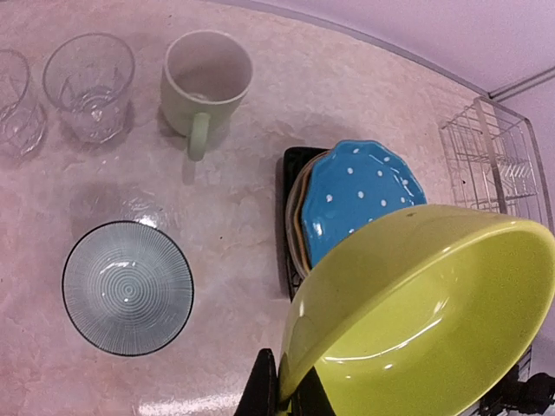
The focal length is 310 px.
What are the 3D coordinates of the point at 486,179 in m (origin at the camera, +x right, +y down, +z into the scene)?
(0.463, -0.064, 0.574)

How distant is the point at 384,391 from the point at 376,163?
11.22 inches

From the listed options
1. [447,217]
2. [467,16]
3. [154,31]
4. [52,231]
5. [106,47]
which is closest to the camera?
[447,217]

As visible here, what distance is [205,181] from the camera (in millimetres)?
323

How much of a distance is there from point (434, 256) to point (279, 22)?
0.459 metres

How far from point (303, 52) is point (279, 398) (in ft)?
1.461

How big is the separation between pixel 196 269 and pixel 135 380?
0.136 metres

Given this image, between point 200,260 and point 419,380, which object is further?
point 200,260

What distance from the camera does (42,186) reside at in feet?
0.815

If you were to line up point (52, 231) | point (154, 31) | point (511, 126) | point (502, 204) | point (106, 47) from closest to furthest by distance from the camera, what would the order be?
1. point (106, 47)
2. point (52, 231)
3. point (154, 31)
4. point (502, 204)
5. point (511, 126)

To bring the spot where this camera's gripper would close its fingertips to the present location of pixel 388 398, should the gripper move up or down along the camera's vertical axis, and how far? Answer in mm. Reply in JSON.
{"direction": "down", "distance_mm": 38}

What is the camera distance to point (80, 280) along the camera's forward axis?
0.713ft

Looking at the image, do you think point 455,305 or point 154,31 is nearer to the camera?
point 455,305

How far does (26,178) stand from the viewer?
9.50 inches

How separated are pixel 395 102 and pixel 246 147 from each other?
293 millimetres

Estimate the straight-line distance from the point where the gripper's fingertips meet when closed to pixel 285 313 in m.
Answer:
0.248

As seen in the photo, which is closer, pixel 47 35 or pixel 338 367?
pixel 338 367

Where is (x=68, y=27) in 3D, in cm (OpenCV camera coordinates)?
(-26.7, -23.0, 27.6)

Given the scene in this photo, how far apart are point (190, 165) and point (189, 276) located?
0.129 meters

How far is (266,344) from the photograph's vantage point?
0.318 meters

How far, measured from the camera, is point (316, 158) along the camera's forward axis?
339mm

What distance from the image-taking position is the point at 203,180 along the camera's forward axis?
1.056 feet

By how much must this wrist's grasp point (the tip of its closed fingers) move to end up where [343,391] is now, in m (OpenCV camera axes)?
(0.028, 0.031, 0.024)

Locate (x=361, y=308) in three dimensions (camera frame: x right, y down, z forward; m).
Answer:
(0.017, 0.020, 0.059)

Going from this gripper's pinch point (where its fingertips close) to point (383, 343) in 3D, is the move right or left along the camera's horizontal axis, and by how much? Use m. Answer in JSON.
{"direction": "right", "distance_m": 0.048}

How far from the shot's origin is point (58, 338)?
230mm

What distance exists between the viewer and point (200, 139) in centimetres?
24.0
